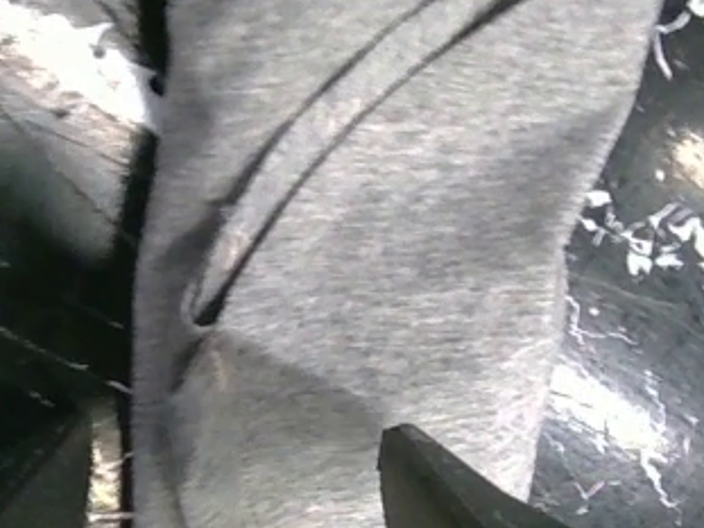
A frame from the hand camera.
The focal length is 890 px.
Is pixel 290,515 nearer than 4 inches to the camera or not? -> no
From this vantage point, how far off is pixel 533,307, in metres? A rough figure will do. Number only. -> 0.16
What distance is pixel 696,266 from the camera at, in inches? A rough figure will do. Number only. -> 8
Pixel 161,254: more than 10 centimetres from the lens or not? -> yes
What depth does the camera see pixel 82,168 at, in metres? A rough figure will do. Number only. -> 0.14
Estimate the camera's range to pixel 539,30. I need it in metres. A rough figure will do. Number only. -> 0.15
